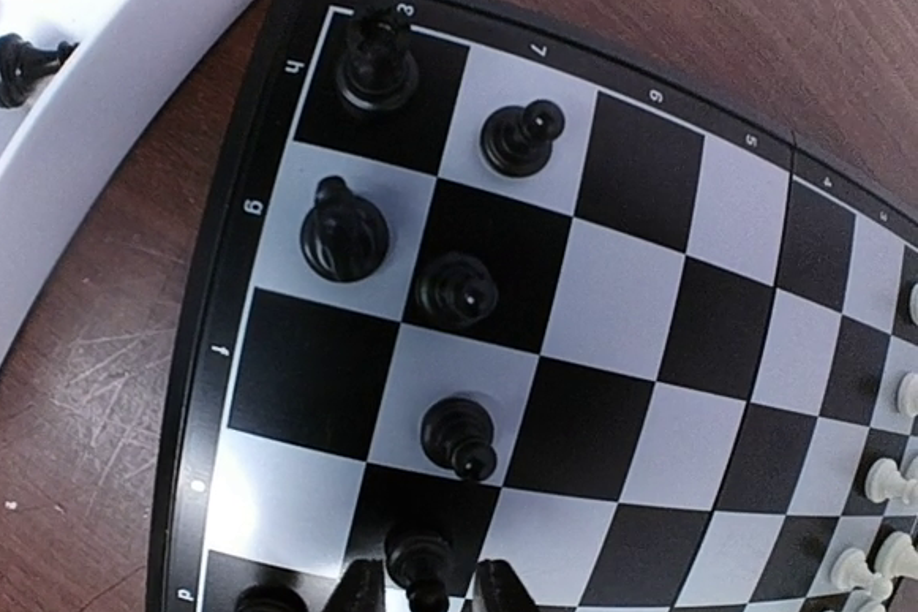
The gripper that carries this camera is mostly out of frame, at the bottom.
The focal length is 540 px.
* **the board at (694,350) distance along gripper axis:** 4.3 centimeters
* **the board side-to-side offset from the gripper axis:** right 6.6 centimeters
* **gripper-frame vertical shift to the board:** up 2.7 centimeters
